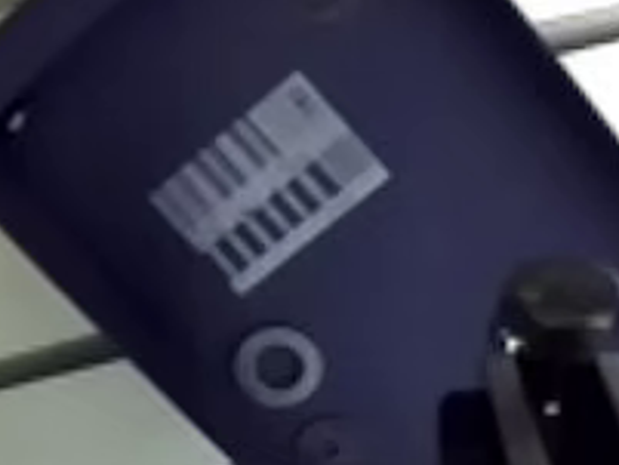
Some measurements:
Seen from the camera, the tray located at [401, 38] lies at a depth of 28.8 centimetres.
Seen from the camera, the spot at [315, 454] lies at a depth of 32.3 centimetres.
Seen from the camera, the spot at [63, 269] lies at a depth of 28.3 centimetres.
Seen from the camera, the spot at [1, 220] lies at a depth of 27.4 centimetres.
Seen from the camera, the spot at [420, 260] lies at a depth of 30.6 centimetres.
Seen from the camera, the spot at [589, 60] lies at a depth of 29.7 centimetres.
